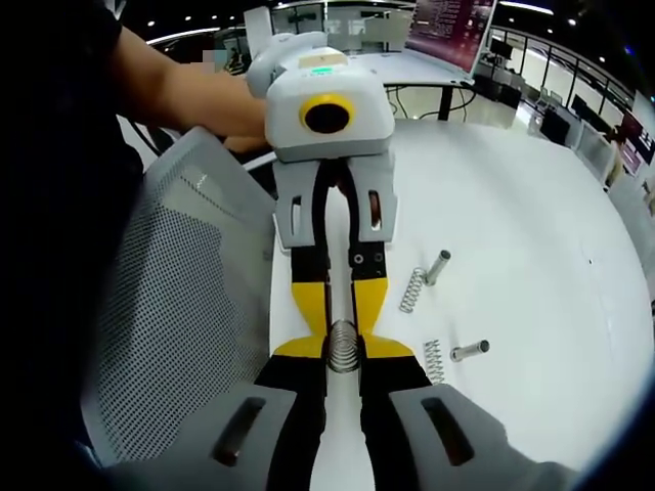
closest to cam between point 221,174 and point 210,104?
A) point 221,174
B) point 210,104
B) point 210,104
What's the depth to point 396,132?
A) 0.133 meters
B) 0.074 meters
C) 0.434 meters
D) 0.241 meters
C) 0.434 meters
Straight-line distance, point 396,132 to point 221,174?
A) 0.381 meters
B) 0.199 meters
A) 0.381 meters
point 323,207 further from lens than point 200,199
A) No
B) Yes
A) No
